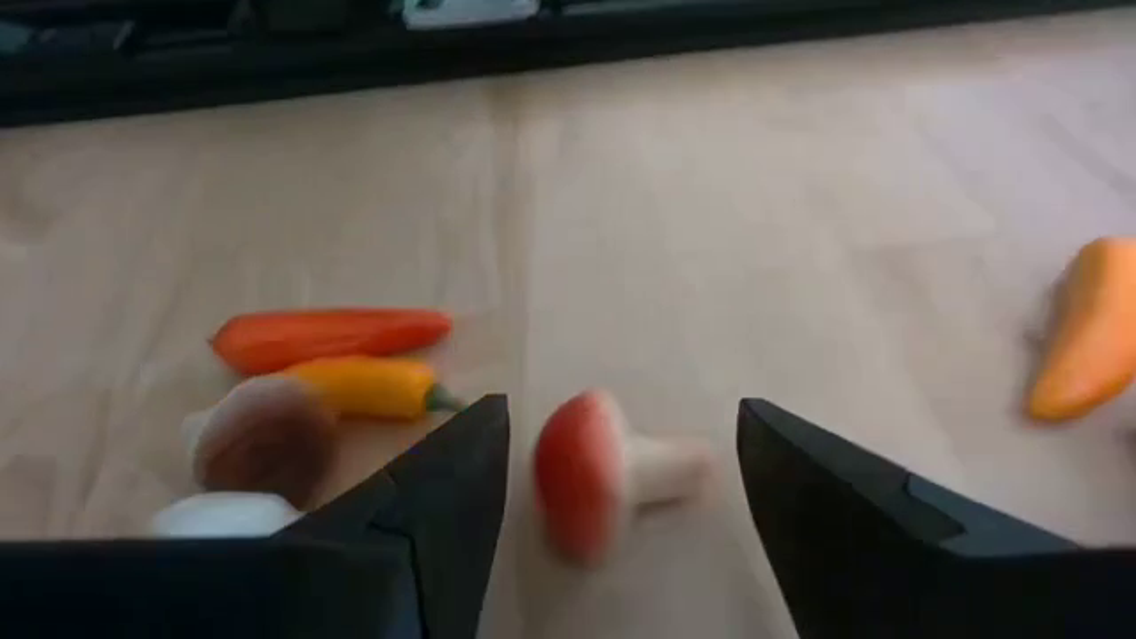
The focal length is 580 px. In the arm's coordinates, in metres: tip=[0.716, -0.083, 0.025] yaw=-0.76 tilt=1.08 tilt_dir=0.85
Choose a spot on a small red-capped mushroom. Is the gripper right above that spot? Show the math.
Small red-capped mushroom: pixel (595, 471)
Where the gripper would land: (628, 419)
Offset right in the image ≈ -0.007 m
Offset up in the image ≈ -0.013 m
Image right, in the arm's axes = (cos(yaw), sin(yaw)) = (cos(-0.76), sin(-0.76)) = (0.725, -0.689)
Image up, in the arm's axes = (-sin(yaw), cos(yaw)) = (0.689, 0.725)
Move = offset right × image right + offset up × image up = -0.007 × (0.725, -0.689) + (-0.013) × (0.689, 0.725) = (-0.014, -0.005) m
Goal = tip + move = (0.716, -0.083) + (-0.014, -0.005) = (0.702, -0.088) m
Length of the move = √((-0.014)² + (-0.005)²) = 0.015 m
Lined up (within 0.02 m)? 0.015 < 0.02, so yes
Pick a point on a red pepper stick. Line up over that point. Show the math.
Red pepper stick: pixel (329, 334)
Where the gripper would land: (628, 419)
Offset right in the image ≈ -0.067 m
Offset up in the image ≈ 0.025 m
Image right, in the arm's axes = (cos(yaw), sin(yaw)) = (cos(-0.76), sin(-0.76)) = (0.725, -0.689)
Image up, in the arm's axes = (-sin(yaw), cos(yaw)) = (0.689, 0.725)
Move = offset right × image right + offset up × image up = -0.067 × (0.725, -0.689) + 0.025 × (0.689, 0.725) = (-0.031, 0.064) m
Goal = tip + move = (0.716, -0.083) + (-0.031, 0.064) = (0.685, -0.019) m
Length of the move = √((-0.031)² + 0.064²) = 0.071 m
Already lined up (within 0.02 m)? 0.071 ≥ 0.02, so no
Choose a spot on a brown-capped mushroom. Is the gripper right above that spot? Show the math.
Brown-capped mushroom: pixel (258, 435)
Where the gripper would land: (628, 419)
Offset right in the image ≈ -0.068 m
Offset up in the image ≈ -0.005 m
Image right, in the arm's axes = (cos(yaw), sin(yaw)) = (cos(-0.76), sin(-0.76)) = (0.725, -0.689)
Image up, in the arm's axes = (-sin(yaw), cos(yaw)) = (0.689, 0.725)
Move = offset right × image right + offset up × image up = -0.068 × (0.725, -0.689) + (-0.005) × (0.689, 0.725) = (-0.053, 0.043) m
Goal = tip + move = (0.716, -0.083) + (-0.053, 0.043) = (0.663, -0.040) m
Length of the move = √((-0.053)² + 0.043²) = 0.068 m
Lined up (within 0.02 m)? 0.068 ≥ 0.02, so no
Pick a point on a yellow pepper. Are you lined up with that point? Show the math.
Yellow pepper: pixel (364, 384)
Where the gripper would land: (628, 419)
Offset right in the image ≈ -0.056 m
Offset up in the image ≈ 0.012 m
Image right, in the arm's axes = (cos(yaw), sin(yaw)) = (cos(-0.76), sin(-0.76)) = (0.725, -0.689)
Image up, in the arm's axes = (-sin(yaw), cos(yaw)) = (0.689, 0.725)
Move = offset right × image right + offset up × image up = -0.056 × (0.725, -0.689) + 0.012 × (0.689, 0.725) = (-0.032, 0.047) m
Goal = tip + move = (0.716, -0.083) + (-0.032, 0.047) = (0.684, -0.036) m
Length of the move = √((-0.032)² + 0.047²) = 0.057 m
Lined up (within 0.02 m)? 0.057 ≥ 0.02, so no
